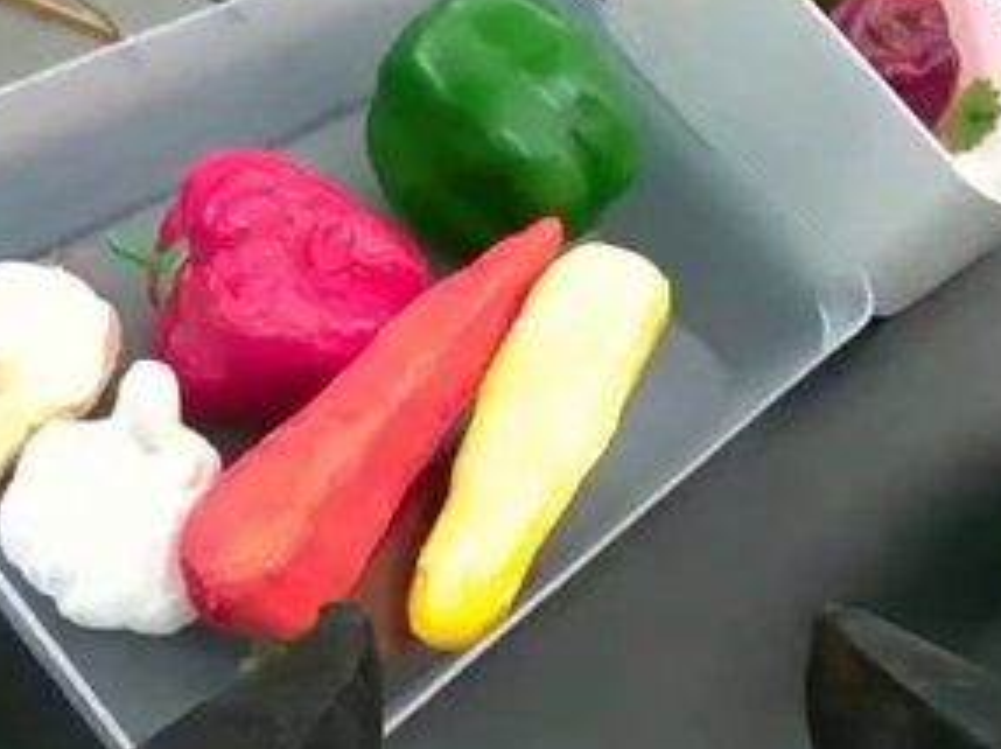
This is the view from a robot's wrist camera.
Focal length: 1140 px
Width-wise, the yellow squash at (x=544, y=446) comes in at 3.3 centimetres.
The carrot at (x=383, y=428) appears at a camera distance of 28.0 centimetres.
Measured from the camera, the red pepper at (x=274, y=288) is 29.1 centimetres away.
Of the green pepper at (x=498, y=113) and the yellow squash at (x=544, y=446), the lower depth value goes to the yellow squash.
